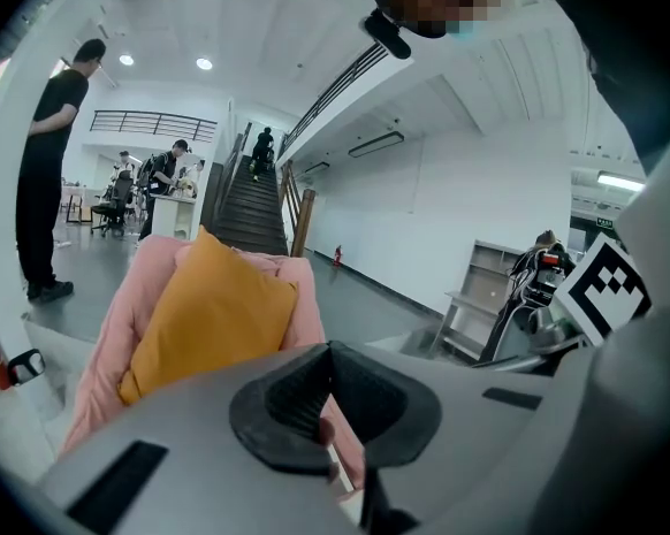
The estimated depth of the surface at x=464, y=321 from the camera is 1.653 metres.
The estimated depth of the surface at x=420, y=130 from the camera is 2.080 metres.
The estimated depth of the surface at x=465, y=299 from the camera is 1.422 metres.
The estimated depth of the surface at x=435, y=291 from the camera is 2.065 metres.
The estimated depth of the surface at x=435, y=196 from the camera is 2.083 metres.
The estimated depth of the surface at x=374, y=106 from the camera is 1.596 metres.
